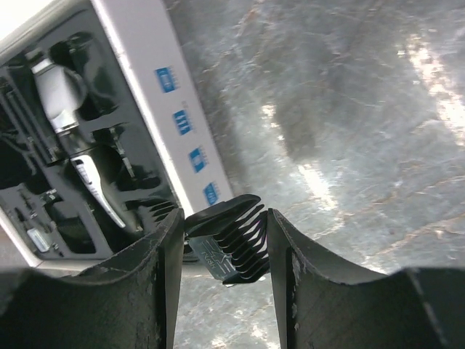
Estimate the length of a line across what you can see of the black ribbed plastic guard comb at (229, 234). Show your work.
True size ~ 4.4 cm
Opposite edges: (219, 203), (245, 283)
Apparent size = sqrt((245 - 219)**2 + (283 - 203)**2) = 84 px
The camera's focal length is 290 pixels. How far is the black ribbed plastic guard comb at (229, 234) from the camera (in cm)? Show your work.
Depth = focal length * true size / apparent size = 290 * 4.4 / 84 = 15.2 cm
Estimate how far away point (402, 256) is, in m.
0.21
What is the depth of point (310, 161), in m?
0.21
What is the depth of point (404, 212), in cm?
19.8
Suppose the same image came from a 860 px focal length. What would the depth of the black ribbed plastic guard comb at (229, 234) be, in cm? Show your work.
Depth = focal length * true size / apparent size = 860 * 4.4 / 84 = 45.0 cm
